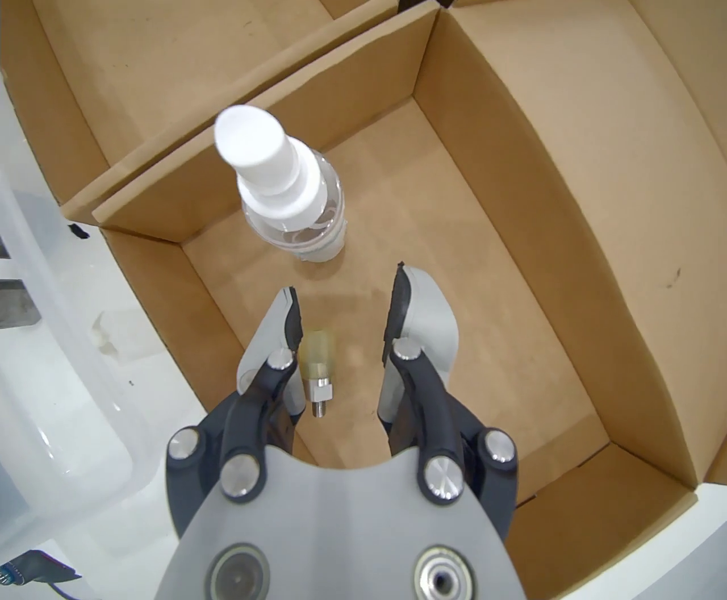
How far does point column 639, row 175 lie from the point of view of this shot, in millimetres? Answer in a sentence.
Point column 639, row 175 lies at roughly 143 mm from the camera.
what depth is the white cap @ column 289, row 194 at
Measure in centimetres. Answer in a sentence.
In camera coordinates, the white cap @ column 289, row 194 has a depth of 7.8 cm.
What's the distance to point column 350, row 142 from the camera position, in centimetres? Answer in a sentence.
From the lens, point column 350, row 142 is about 19.3 cm away.
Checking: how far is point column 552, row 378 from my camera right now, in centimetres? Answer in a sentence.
Along the camera's viewing axis, point column 552, row 378 is 19.6 cm out.
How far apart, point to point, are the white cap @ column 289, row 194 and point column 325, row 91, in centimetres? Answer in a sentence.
The white cap @ column 289, row 194 and point column 325, row 91 are 10.1 cm apart.
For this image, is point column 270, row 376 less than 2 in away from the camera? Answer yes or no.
No
